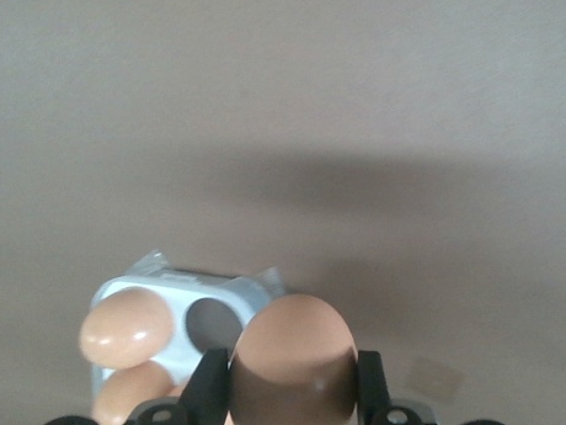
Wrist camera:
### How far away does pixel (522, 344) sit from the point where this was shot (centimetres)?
25.4 centimetres

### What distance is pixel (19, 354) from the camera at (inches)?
14.2 inches

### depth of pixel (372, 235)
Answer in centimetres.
26.9 centimetres

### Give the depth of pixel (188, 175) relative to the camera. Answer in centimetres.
29.7 centimetres

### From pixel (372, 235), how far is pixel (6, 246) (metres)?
0.254 metres

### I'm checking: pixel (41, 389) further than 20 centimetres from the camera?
Yep

